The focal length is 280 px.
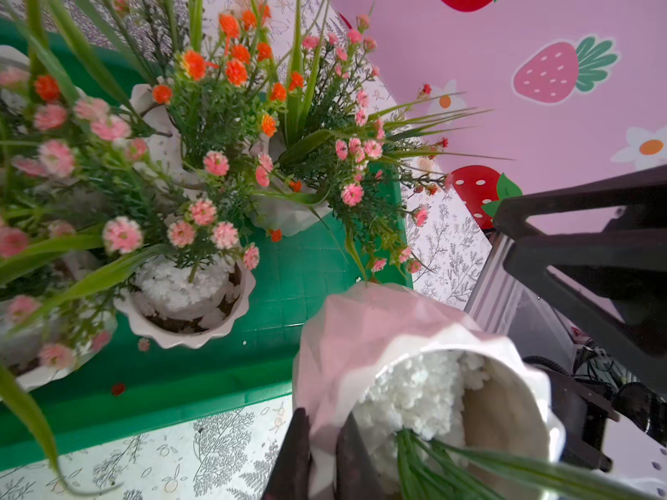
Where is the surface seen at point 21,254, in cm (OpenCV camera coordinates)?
(-11.5, 0.2, 10.0)

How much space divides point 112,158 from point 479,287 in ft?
1.664

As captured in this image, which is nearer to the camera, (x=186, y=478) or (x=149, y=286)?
(x=149, y=286)

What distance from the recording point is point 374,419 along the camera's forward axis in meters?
0.099

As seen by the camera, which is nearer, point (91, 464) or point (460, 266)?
point (91, 464)

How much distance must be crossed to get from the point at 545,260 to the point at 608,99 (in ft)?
1.160

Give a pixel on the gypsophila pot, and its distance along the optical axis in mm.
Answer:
(389, 346), 80 mm

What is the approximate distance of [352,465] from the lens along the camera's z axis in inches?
2.59

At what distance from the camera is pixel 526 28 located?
347mm

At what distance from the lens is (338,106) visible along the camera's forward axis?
0.198 m

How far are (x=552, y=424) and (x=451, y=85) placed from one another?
0.451 meters

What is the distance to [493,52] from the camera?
378 mm

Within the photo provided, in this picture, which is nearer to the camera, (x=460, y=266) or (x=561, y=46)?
(x=561, y=46)

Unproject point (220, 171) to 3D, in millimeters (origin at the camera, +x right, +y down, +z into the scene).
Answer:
(-53, -34, 132)

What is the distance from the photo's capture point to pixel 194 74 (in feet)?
0.406

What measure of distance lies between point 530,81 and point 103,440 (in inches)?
21.54

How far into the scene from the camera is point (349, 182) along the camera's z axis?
17.4 cm

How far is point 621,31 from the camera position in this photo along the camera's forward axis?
0.308 meters
